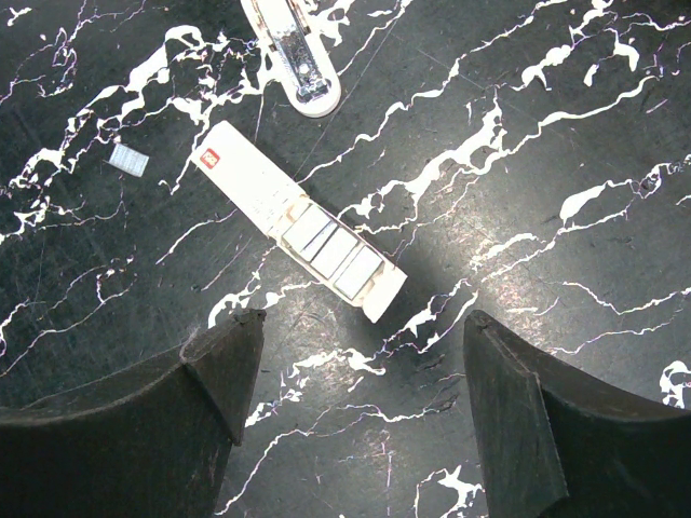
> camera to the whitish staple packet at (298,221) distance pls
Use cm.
23.8 centimetres
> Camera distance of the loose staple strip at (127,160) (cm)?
26.7 centimetres
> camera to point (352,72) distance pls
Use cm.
24.6 centimetres
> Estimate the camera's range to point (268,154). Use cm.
25.4 centimetres
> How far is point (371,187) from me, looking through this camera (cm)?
24.5 centimetres
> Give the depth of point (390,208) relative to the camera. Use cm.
24.4 centimetres
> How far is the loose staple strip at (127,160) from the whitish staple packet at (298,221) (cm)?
10.6 centimetres
